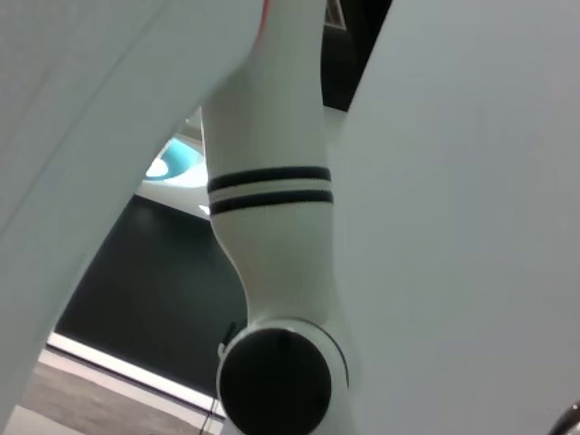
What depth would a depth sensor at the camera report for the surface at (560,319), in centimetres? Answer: 70.7 centimetres
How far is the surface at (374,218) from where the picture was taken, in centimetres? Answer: 75.9 centimetres
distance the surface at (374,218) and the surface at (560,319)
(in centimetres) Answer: 18.1 centimetres
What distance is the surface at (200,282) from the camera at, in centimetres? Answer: 286.4 centimetres
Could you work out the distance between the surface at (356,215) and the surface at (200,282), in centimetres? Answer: 214.7 centimetres
